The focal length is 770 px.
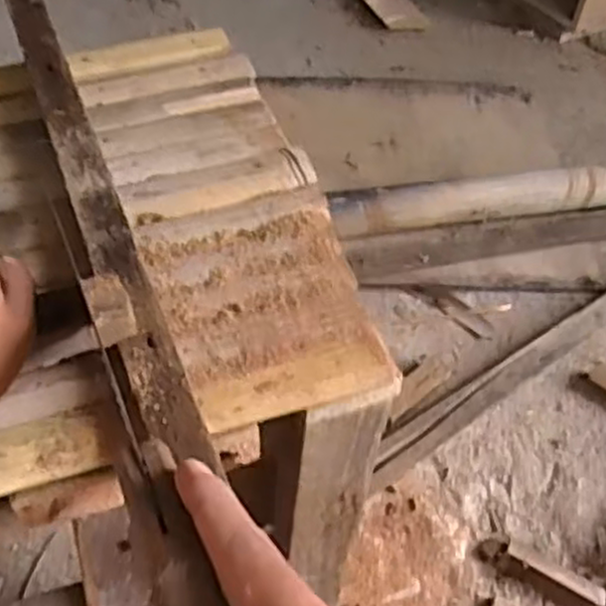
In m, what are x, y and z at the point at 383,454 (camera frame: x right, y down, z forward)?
(0.088, 0.165, 0.842)

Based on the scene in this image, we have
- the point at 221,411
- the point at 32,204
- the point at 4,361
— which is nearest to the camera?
the point at 4,361

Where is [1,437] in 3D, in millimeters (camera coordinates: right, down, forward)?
(-160, 71, 413)

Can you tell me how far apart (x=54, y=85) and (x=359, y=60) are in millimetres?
892

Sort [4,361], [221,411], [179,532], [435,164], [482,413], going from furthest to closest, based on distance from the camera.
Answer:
1. [435,164]
2. [482,413]
3. [221,411]
4. [4,361]
5. [179,532]

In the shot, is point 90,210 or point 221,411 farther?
point 90,210

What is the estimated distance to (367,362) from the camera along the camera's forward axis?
45.1cm

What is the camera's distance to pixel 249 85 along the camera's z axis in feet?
2.035

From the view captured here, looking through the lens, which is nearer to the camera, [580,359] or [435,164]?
[580,359]

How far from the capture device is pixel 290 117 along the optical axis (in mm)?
1220

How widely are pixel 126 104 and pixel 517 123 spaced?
0.832m

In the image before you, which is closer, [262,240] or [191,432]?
[191,432]

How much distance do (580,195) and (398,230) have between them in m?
0.271

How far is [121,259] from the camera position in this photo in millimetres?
465

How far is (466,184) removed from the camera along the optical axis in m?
1.051

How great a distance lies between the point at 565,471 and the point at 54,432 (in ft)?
2.068

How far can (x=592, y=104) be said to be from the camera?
4.263 feet

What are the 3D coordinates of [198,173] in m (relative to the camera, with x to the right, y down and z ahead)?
(-0.074, -0.092, 0.552)

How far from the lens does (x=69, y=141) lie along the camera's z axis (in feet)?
1.744

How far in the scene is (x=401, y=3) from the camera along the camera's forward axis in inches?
58.20

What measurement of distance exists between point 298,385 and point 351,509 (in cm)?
17.9

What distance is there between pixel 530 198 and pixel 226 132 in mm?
604

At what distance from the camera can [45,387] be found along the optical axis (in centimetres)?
43.5
